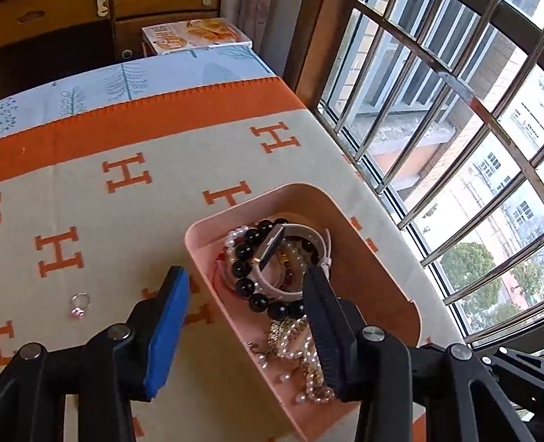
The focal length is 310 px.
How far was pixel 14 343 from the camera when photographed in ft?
0.57

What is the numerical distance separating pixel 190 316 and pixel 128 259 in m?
0.07

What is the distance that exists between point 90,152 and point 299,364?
0.966ft

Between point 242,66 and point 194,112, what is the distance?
0.451 ft

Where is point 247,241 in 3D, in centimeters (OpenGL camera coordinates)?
(-2.0, -1.7, -25.3)

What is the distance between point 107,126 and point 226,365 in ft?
0.94

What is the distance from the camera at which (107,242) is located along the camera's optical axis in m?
0.24

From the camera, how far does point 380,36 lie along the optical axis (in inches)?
24.14

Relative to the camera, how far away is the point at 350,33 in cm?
72.2

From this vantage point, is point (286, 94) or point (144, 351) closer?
point (144, 351)

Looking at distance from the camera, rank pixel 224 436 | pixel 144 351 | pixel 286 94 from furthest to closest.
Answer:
pixel 286 94 → pixel 224 436 → pixel 144 351

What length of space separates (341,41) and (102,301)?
84.1cm

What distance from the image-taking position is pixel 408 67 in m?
0.58

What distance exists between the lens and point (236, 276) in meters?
0.24

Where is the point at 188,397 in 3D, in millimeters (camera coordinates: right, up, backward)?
(-59, -135, -197)

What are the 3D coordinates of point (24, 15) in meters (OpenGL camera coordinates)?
(-0.682, 0.570, -0.492)

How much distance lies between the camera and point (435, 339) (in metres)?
0.26

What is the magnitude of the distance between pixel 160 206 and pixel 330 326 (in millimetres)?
229

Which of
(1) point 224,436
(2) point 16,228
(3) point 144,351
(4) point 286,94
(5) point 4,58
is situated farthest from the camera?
(5) point 4,58

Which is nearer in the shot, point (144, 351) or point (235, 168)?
point (144, 351)

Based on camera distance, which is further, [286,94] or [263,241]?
[286,94]

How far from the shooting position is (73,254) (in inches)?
9.03

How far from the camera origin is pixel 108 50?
773mm
